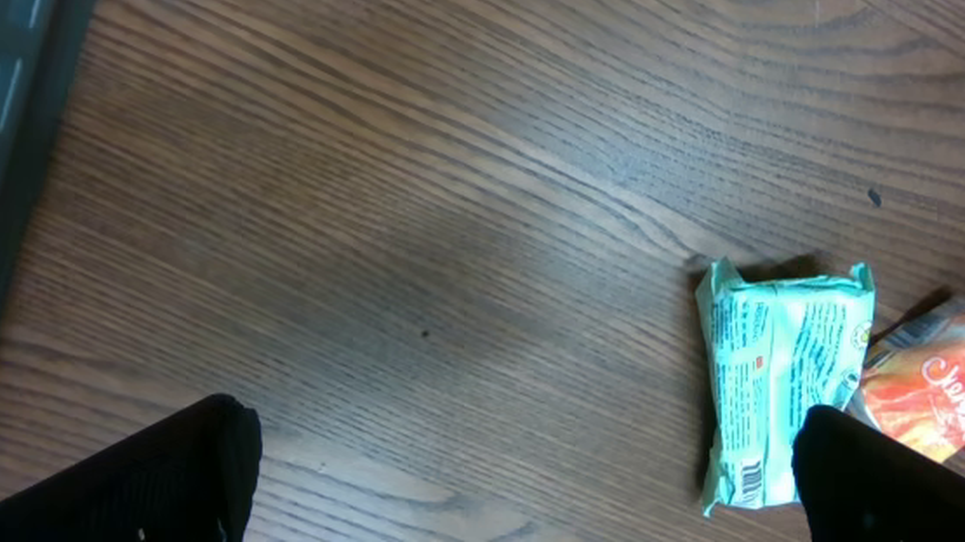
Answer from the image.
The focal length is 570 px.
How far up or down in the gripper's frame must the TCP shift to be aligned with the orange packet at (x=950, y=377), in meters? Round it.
Shift 0.10 meters down.
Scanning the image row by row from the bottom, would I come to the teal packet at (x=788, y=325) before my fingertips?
No.
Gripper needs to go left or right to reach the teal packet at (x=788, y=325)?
Right, that's it.
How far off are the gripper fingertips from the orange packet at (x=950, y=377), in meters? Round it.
I estimate 0.25 meters.
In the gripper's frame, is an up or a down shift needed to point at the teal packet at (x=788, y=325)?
You'd move down.
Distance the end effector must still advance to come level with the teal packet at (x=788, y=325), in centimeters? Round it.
13 centimeters.
